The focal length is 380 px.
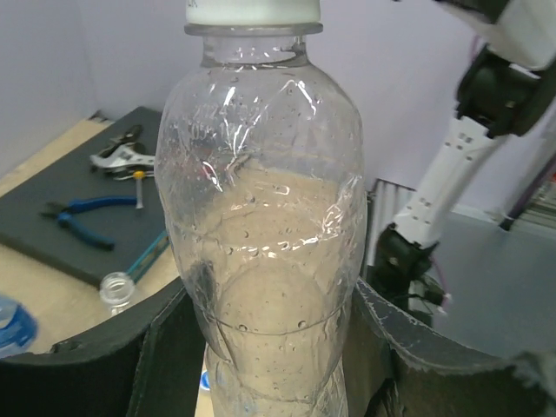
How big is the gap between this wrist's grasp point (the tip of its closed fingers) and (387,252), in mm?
486

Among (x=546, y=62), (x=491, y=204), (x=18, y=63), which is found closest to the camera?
(x=546, y=62)

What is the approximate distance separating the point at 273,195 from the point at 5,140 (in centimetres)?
86.3

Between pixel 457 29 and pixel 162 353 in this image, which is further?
pixel 457 29

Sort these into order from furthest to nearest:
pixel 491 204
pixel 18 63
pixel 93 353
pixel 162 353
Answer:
1. pixel 491 204
2. pixel 18 63
3. pixel 162 353
4. pixel 93 353

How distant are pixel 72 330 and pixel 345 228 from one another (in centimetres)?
59.0

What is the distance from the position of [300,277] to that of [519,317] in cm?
74.1

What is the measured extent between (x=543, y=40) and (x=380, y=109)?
43.5cm

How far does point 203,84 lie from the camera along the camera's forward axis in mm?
84

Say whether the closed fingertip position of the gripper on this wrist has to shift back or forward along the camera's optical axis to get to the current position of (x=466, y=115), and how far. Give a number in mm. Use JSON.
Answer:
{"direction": "forward", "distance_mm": 310}

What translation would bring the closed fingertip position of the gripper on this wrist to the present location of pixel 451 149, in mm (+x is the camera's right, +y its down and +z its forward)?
(231, -103, 338)

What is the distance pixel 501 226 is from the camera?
0.830 m

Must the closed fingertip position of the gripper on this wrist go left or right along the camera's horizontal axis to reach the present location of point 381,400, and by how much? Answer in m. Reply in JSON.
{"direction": "right", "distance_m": 0.022}

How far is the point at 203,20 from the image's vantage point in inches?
3.15

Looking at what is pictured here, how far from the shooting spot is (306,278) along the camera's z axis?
0.092 m

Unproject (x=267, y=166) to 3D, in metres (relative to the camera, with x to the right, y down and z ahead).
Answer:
(-0.002, -0.009, 0.083)

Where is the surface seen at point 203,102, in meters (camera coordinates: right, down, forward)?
(-0.016, -0.023, 0.083)

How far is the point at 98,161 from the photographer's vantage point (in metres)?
0.714

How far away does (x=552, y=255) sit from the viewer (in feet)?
2.580

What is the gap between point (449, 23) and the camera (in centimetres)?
63.7

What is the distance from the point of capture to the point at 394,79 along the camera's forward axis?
72.9cm

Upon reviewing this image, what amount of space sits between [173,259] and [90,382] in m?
0.634

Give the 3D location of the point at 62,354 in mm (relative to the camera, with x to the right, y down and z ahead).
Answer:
(-38, 26, 67)

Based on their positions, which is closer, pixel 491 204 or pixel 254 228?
pixel 254 228

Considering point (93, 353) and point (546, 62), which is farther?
point (546, 62)

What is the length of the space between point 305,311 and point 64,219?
0.642 metres

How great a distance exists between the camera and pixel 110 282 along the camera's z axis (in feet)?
1.315
